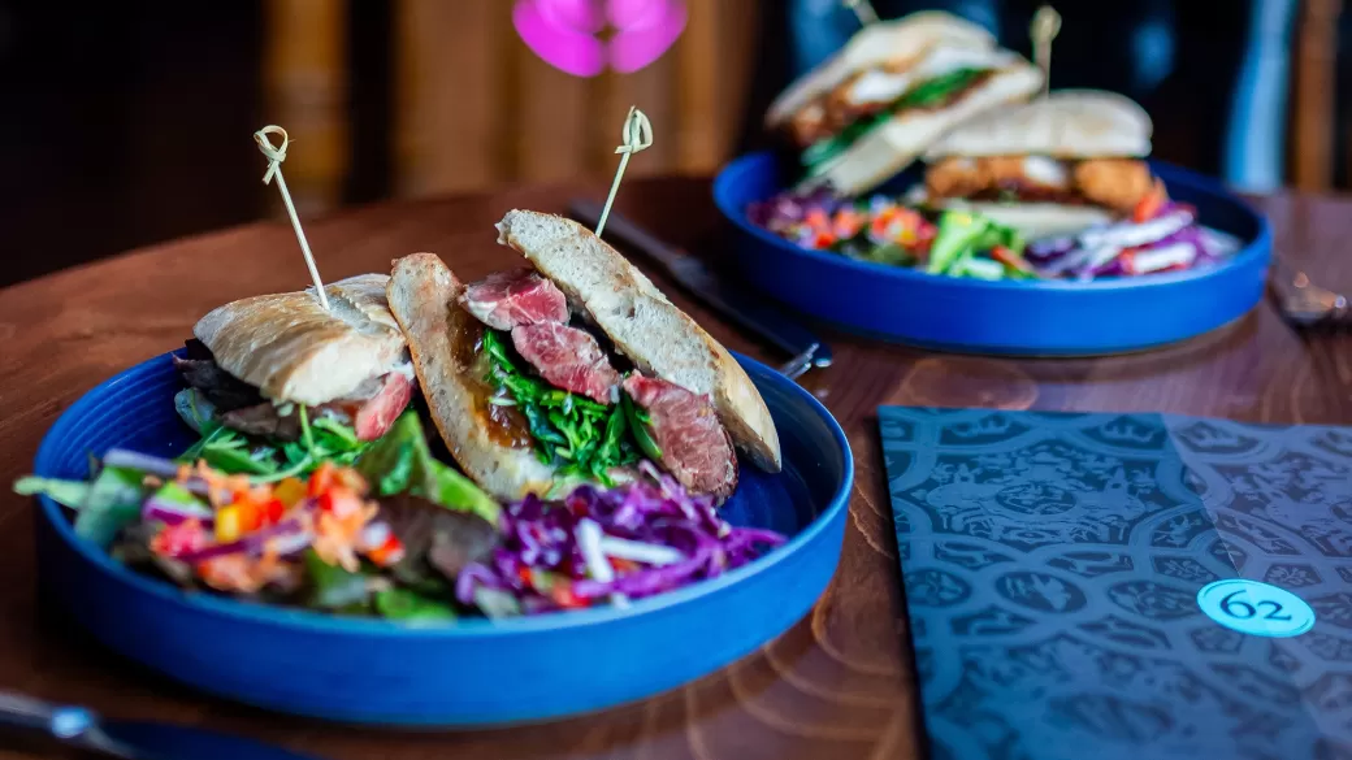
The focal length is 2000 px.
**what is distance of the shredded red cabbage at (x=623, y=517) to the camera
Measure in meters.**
0.616 m

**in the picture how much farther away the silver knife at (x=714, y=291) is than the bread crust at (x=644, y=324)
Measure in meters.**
0.179 m

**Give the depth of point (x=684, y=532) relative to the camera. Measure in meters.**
0.614 m

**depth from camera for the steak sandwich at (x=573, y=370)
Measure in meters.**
0.693 m

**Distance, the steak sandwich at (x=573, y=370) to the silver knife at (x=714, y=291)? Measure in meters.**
0.211 m

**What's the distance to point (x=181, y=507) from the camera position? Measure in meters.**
0.579 m

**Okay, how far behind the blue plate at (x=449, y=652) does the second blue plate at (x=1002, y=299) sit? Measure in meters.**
0.293 m

